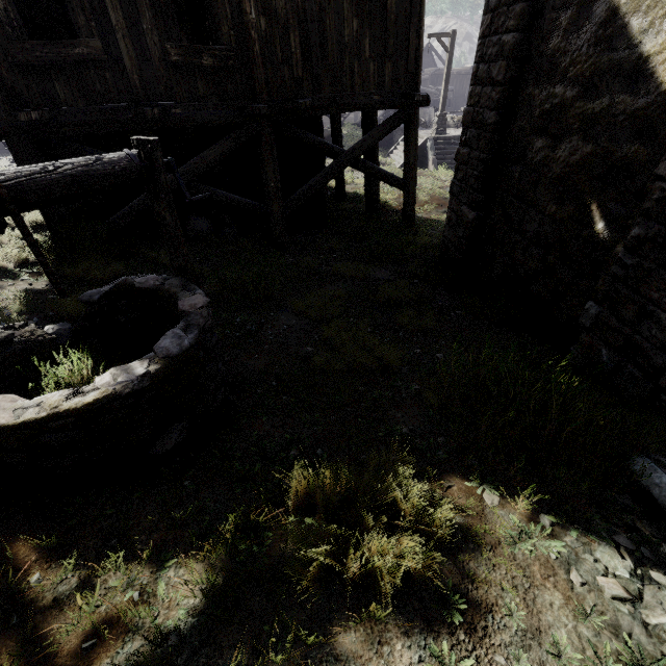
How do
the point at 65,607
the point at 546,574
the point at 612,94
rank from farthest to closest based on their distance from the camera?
the point at 612,94, the point at 546,574, the point at 65,607

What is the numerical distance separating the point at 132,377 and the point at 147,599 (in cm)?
128

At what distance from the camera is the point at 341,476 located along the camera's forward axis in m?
2.45

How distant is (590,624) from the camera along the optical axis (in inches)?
71.0

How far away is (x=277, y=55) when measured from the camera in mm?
7230

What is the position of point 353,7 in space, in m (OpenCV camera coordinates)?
(0.46, -7.37, 7.54)

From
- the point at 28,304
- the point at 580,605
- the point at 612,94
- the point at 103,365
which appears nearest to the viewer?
the point at 580,605

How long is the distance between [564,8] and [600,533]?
613cm

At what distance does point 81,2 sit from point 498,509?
9.20 m

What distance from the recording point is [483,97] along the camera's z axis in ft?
19.7

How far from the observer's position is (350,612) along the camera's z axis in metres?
1.81

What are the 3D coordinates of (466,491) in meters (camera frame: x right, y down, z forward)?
(1.04, 1.23, 2.58)

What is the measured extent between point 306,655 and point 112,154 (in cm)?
343

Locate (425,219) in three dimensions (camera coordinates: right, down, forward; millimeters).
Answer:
(3772, -4668, 13641)

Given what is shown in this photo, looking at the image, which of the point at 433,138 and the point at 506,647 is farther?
the point at 433,138

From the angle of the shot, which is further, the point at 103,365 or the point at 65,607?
the point at 103,365

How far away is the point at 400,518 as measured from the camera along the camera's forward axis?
2352 millimetres

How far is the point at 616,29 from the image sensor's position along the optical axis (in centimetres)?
372

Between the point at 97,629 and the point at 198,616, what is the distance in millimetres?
477

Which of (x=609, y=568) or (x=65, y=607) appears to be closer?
(x=65, y=607)

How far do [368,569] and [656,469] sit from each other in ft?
7.64

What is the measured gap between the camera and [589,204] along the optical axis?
14.0ft

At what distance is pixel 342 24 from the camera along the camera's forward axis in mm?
7586
